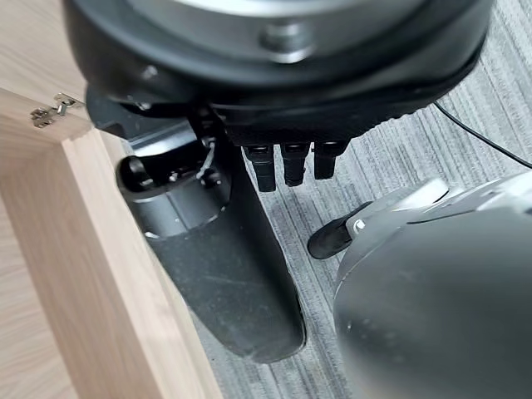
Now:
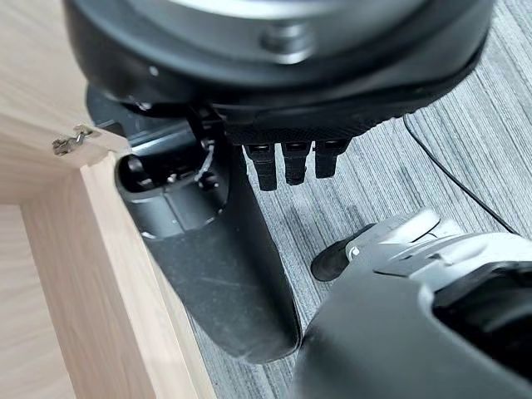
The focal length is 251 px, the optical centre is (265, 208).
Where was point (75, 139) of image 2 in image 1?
[56, 109]
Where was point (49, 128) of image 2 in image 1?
[27, 96]
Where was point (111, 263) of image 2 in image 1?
[101, 242]
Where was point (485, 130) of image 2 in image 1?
[483, 108]
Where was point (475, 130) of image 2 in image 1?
[473, 108]
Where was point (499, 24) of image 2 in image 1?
out of view
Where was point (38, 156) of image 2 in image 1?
[16, 128]
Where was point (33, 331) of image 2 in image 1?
[21, 313]
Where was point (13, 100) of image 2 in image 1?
out of view
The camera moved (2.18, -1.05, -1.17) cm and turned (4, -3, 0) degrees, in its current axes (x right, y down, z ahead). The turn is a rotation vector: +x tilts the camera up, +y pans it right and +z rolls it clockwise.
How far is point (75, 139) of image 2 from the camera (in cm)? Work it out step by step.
Match in image 1: (56, 109)
Lens distortion: small
With the camera's turn undone = (56, 109) rotated by (-4, 3, 0) degrees = (82, 132)
Shift in x = 82 - 75 = 7 px, too small to triangulate
Estimated depth: about 50.0 cm
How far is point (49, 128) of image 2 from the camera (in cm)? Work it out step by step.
Match in image 1: (27, 96)
Lens distortion: small
With the camera's turn undone = (27, 96) rotated by (-4, 3, 0) degrees = (57, 121)
Shift in x = 57 - 49 = 8 px, too small to triangulate
Estimated depth: about 45.3 cm
